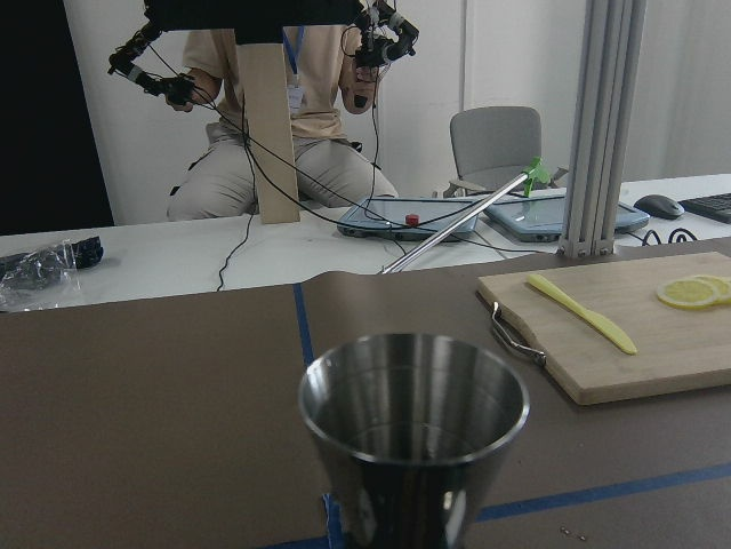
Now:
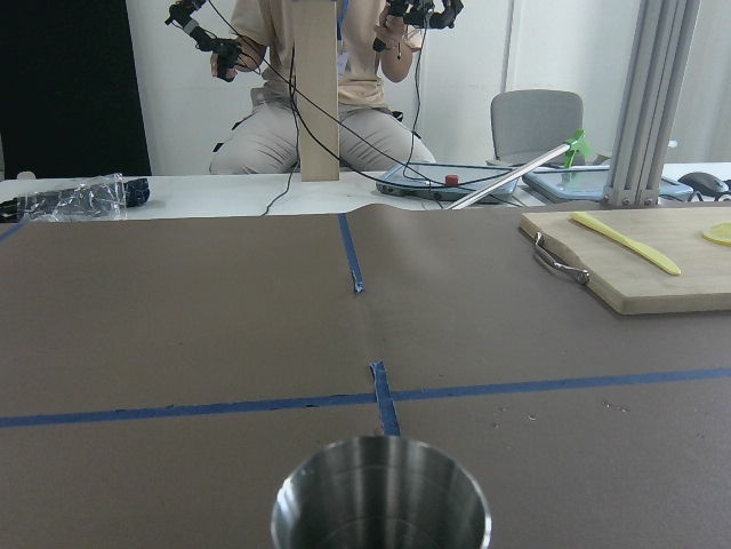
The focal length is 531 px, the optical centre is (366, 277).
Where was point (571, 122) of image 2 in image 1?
[530, 137]
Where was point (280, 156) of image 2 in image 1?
[239, 195]
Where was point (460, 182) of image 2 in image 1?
[421, 221]
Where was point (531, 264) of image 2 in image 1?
[489, 342]
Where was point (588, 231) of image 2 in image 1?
[544, 298]
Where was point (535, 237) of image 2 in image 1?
[492, 307]
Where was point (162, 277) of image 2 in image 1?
[106, 386]
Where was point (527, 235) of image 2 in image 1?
[484, 301]
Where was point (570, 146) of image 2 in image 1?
[528, 176]
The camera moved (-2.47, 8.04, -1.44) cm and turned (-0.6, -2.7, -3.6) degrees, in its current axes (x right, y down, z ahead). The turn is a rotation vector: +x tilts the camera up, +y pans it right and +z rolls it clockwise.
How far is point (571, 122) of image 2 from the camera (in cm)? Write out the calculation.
Same point in image 1: (530, 137)
Lens distortion: small
Corrected for the turn = (530, 137) rotated by (0.6, 2.7, 3.6) degrees = (567, 140)
Shift in y = 140 - 122 = 18 px
Pixels from centre = 140 - 277 = -137 px
Depth = (focal length · move down - pixels from centre · move ahead) / shift = (531 · 8.04 - (-137) · (-1.44)) / 18 = (4269.24 - 197.28) / 18 = 4071.96 / 18 = 226.2 cm
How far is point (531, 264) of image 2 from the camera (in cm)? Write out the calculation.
Same point in image 1: (489, 342)
Lens distortion: small
Corrected for the turn = (489, 342) rotated by (0.6, 2.7, 3.6) degrees = (511, 346)
Shift in y = 346 - 264 = 82 px
Pixels from centre = 346 - 277 = 69 px
Depth = (focal length · move down - pixels from centre · move ahead) / shift = (531 · 8.04 - 69 · (-1.44)) / 82 = (4269.24 - (-99.36)) / 82 = 4368.6 / 82 = 53.3 cm
